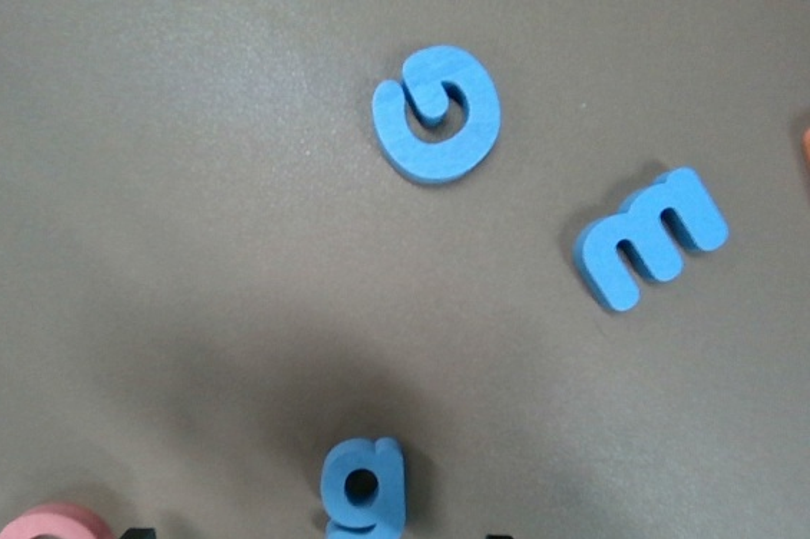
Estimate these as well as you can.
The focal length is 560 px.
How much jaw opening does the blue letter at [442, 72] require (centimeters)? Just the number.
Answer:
3.2
